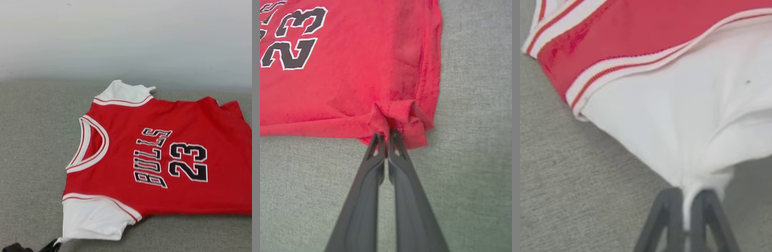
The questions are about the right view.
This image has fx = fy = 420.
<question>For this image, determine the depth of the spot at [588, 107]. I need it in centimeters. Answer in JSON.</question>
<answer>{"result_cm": 18.9}</answer>
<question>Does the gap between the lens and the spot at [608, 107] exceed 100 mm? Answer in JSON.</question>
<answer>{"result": true}</answer>
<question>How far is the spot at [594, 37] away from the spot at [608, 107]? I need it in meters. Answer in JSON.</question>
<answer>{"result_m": 0.086}</answer>
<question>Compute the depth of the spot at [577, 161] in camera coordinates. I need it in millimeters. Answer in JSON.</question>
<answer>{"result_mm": 217}</answer>
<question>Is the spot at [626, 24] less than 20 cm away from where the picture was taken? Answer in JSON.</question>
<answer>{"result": false}</answer>
